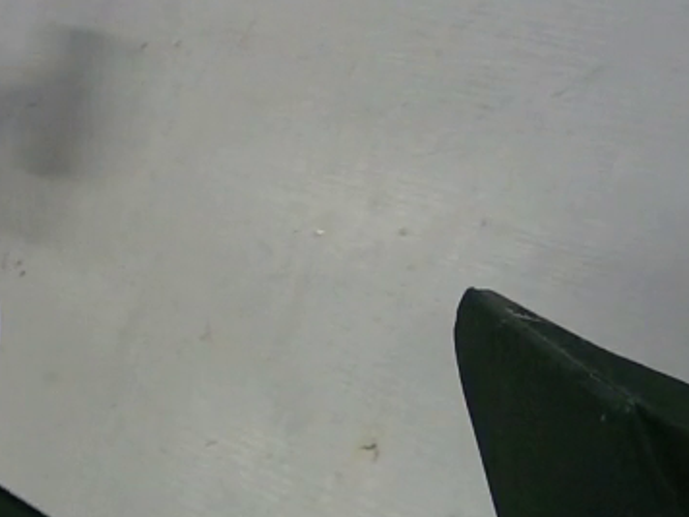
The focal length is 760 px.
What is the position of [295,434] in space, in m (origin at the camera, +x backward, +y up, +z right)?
(-0.372, -0.084, -0.024)

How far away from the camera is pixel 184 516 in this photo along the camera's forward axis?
38.2cm

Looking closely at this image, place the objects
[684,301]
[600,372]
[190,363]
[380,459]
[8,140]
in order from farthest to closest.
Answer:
[8,140], [190,363], [380,459], [684,301], [600,372]

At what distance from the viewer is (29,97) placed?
453mm

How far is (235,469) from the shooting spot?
378mm

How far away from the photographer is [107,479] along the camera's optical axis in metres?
0.397

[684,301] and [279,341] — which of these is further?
[279,341]

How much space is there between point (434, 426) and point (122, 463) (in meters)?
0.165

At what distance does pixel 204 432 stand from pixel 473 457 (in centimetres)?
13.1

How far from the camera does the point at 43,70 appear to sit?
1.488ft

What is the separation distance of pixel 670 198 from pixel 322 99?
16.7 centimetres

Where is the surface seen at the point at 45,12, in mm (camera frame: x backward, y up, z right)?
(-460, 158, -192)

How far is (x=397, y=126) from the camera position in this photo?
1.248 ft

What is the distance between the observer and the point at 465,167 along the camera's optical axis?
0.367 metres

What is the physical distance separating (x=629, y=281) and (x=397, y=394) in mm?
111

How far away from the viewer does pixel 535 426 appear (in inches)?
4.62

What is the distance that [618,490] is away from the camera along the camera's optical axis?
9.4 centimetres

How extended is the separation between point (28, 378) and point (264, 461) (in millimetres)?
152

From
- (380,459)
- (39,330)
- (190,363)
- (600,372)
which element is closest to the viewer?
(600,372)

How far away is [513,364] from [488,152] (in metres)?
0.253

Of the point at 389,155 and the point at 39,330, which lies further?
the point at 39,330

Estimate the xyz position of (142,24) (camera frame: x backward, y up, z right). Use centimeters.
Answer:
(-43.6, 14.0, -12.0)

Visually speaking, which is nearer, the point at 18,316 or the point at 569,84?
the point at 569,84
